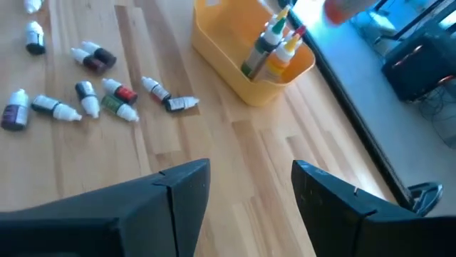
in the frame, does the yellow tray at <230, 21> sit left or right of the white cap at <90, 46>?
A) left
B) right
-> B
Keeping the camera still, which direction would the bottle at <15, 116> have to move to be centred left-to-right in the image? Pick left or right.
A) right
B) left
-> A
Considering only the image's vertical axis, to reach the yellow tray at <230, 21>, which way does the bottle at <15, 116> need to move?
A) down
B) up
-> B
